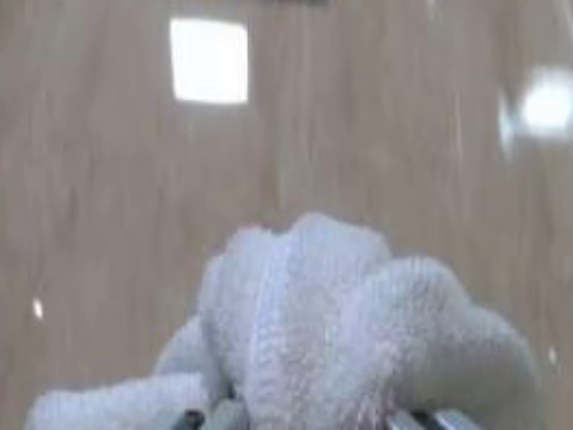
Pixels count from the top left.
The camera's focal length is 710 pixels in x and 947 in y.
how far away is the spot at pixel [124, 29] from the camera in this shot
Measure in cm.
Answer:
55.8cm
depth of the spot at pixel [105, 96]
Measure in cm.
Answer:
52.1cm
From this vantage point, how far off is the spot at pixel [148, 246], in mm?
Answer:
458mm
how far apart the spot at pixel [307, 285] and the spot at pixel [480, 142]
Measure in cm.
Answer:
36.3cm
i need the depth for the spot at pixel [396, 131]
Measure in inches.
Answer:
20.4in
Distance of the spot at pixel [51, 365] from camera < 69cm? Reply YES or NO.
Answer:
YES
